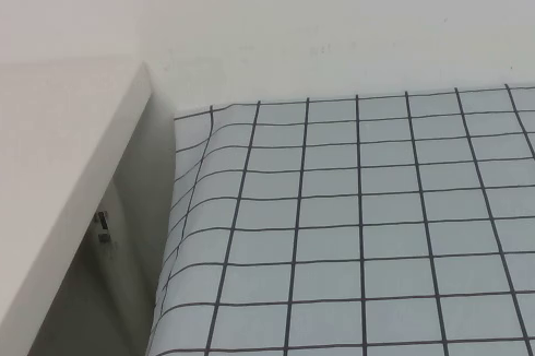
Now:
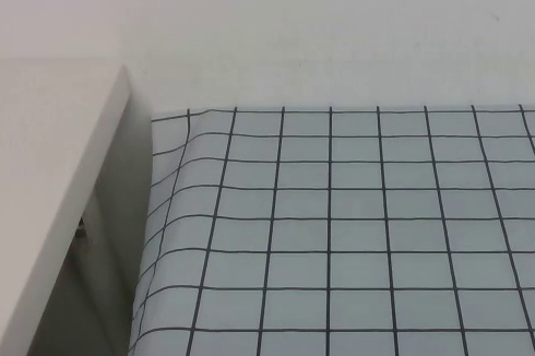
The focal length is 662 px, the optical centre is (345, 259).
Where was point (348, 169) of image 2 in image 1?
[378, 149]
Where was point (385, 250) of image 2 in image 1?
[422, 220]
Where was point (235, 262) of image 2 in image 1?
[261, 240]
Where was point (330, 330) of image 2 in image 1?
[365, 299]
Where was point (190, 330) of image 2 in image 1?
[214, 305]
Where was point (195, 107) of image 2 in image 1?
[219, 103]
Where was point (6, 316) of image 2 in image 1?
[14, 286]
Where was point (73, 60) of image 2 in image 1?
[94, 60]
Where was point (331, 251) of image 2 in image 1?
[363, 224]
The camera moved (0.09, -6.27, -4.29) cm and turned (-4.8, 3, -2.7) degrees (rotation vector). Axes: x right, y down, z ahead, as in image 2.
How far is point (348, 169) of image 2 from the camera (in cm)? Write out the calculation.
Match in image 1: (378, 149)
Lens distortion: small
Without the rotation = (378, 149) rotated by (4.8, -3, 2.7) degrees = (350, 92)
Parallax in y = 92 − 169 = -77 px
Pixels from centre = 92 − 259 = -167 px
Depth = (focal length × move down − pixels from centre × move ahead) ÷ parallax = (662 × (-6.27) − (-167) × (-4.29)) ÷ (-77) = (-4150.74 − 716.43) ÷ (-77) = -4867.17 ÷ (-77) = 63.2 cm
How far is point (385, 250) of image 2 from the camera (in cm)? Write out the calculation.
Match in image 1: (422, 220)
Lens distortion: small
Without the rotation = (422, 220) rotated by (4.8, -3, 2.7) degrees = (391, 167)
Parallax in y = 167 − 250 = -83 px
Pixels from centre = 167 − 259 = -92 px
Depth = (focal length × move down − pixels from centre × move ahead) ÷ parallax = (662 × (-6.27) − (-92) × (-4.29)) ÷ (-83) = (-4150.74 − 394.68) ÷ (-83) = -4545.42 ÷ (-83) = 54.8 cm
